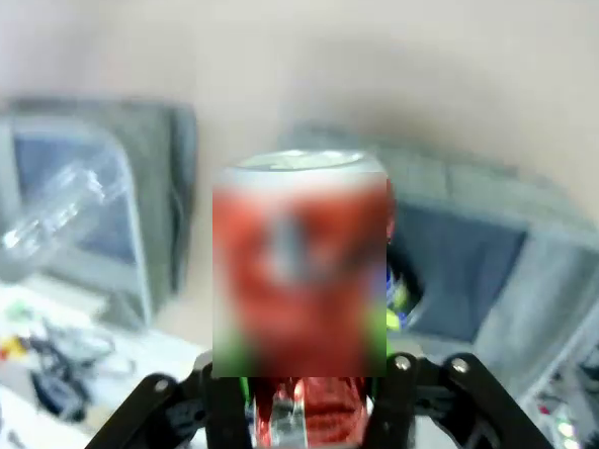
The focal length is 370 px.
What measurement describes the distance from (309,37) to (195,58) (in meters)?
0.104

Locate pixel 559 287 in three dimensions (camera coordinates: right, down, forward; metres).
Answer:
(0.233, 0.054, 0.269)

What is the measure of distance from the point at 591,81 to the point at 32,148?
602 millimetres

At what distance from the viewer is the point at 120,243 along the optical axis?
39.0 cm

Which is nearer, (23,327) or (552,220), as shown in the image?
(552,220)

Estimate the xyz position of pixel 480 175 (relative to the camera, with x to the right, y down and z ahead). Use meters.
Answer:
(0.145, -0.040, 0.271)

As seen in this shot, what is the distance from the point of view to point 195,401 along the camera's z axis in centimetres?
9.9

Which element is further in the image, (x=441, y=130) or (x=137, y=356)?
(x=137, y=356)

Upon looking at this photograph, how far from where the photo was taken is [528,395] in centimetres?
27.3

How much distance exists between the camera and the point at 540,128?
0.894ft

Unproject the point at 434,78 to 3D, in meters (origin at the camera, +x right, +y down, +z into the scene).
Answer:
(0.112, -0.122, 0.276)

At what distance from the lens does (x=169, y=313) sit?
42.7cm

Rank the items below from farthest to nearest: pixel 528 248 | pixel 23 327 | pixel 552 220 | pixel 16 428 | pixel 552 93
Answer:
pixel 16 428 > pixel 23 327 > pixel 528 248 > pixel 552 93 > pixel 552 220

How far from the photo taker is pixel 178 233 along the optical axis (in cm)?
34.4

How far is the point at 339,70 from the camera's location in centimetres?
28.8

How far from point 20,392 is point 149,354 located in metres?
0.546

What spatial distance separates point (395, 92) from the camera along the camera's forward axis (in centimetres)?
28.7

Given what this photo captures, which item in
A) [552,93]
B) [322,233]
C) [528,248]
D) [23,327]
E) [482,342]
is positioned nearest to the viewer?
[322,233]

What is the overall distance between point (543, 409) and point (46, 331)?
1.991m

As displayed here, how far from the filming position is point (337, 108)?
301 millimetres

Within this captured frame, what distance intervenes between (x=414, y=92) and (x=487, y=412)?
263mm

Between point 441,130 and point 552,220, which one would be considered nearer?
point 552,220

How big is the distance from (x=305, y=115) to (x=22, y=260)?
0.418m
